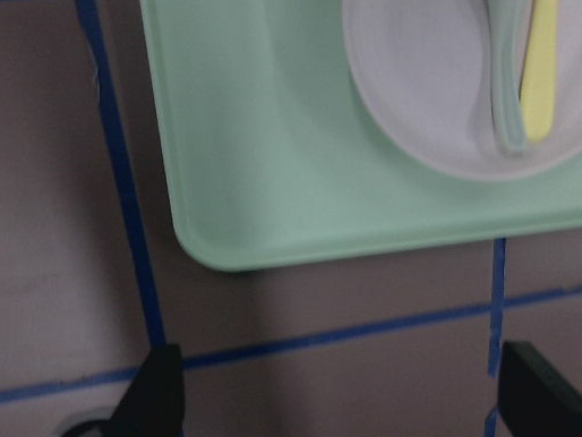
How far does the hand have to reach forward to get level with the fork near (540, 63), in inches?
6.8 in

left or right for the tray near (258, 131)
left

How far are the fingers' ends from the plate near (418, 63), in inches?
7.7 in

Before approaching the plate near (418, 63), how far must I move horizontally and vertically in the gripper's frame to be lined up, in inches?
right: 2.0 in and up: 4.0 in

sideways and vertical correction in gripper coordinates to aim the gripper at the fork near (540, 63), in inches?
right: 4.8 in and up: 4.0 in

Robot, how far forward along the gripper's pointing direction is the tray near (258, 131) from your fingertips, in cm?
14.2 cm

